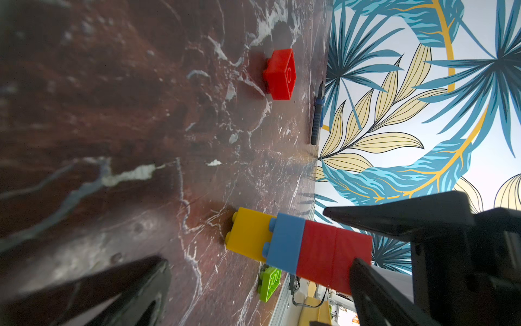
Operator: How big is the sideways gap from the hand to the loose red brick at (280, 74), and which way? Use centimeters. Use a full sentence.
Robot: Taken left-right from the claw, the loose red brick at (280, 74) is located 1.9 cm to the right.
Operator: From the gripper's perspective, how far above or below its aim is the loose red brick at (280, 74)? Use centimeters. Use a full sentence.
Robot: In the wrist view, the vertical jog that puts the tool tip in line with the loose red brick at (280, 74) is 7.9 cm up.
Operator: Teleop check — nudging the hand 30 cm forward, would it still be short of the loose red brick at (280, 74)? True or false?
Robot: False
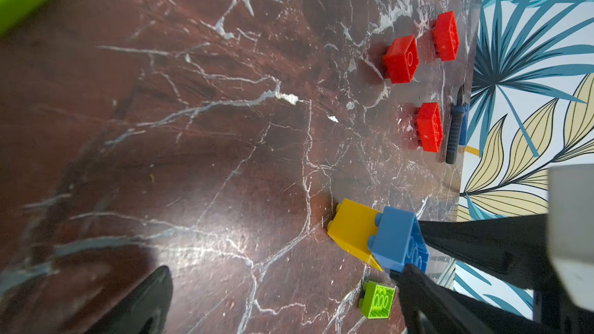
Operator: How big is the sideways gap from the hand to the yellow brick at (350, 226), and which way? Use centimeters. Use a full sentence.
Robot: Taken left-right from the claw, the yellow brick at (350, 226) is located 5.0 cm to the right.
Operator: Teleop check — nudging the hand 3 cm forward, would it still be short of the yellow brick at (350, 226)? True or false?
Robot: True
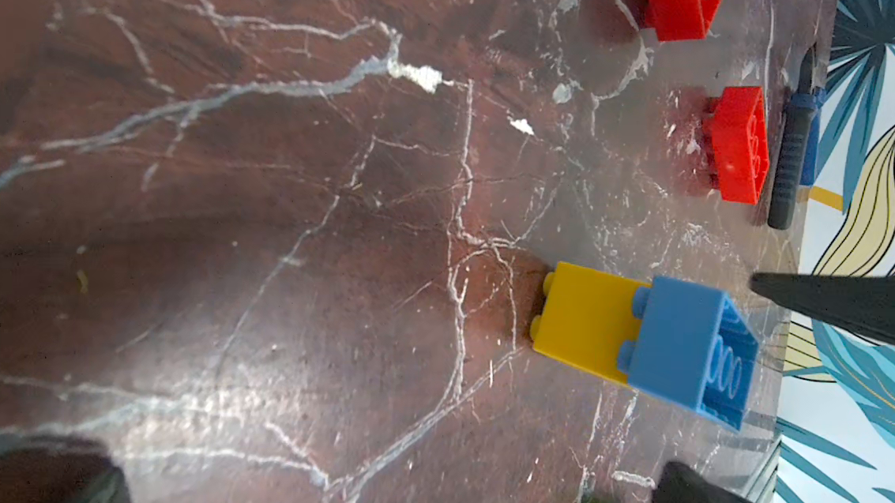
Operator: How big is the sideways gap from the hand to the yellow-orange brick at (588, 319), and which way? Use centimeters. Use a full sentence.
Robot: Taken left-right from the claw, the yellow-orange brick at (588, 319) is located 6.7 cm to the right.
Operator: Teleop check — nudging the hand 4 cm forward, would it still be short of the yellow-orange brick at (588, 319)? True or false?
Robot: True
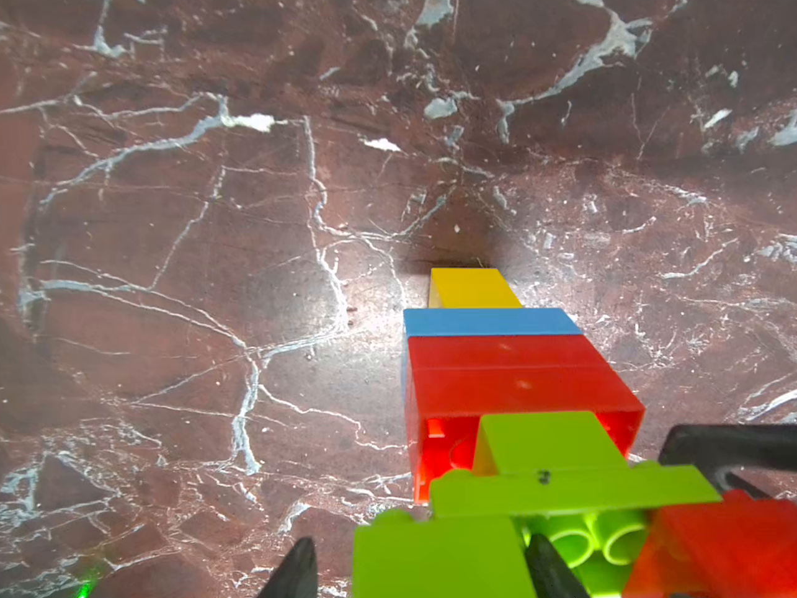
Operator: How big is the sideways gap from the hand to the green brick at (443, 584), and which way? Use centimeters. Use a full sentence.
Robot: Taken left-right from the claw, the green brick at (443, 584) is located 0.4 cm to the right.
